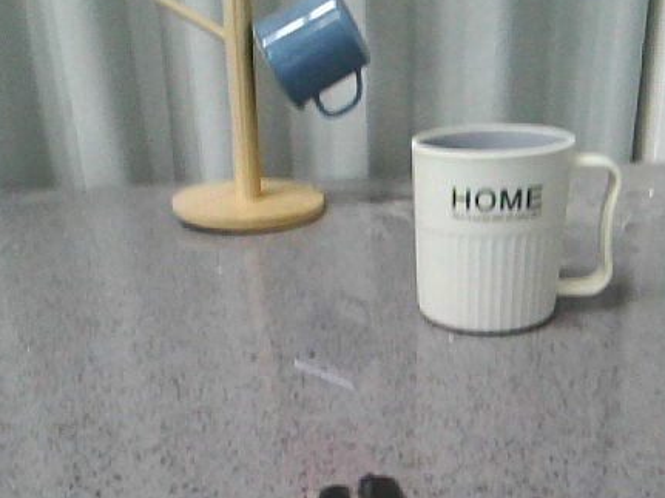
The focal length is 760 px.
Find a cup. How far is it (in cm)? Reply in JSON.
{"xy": [489, 182], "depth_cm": 36.8}
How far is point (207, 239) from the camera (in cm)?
57.9
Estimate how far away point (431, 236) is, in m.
0.40
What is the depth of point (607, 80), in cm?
76.1
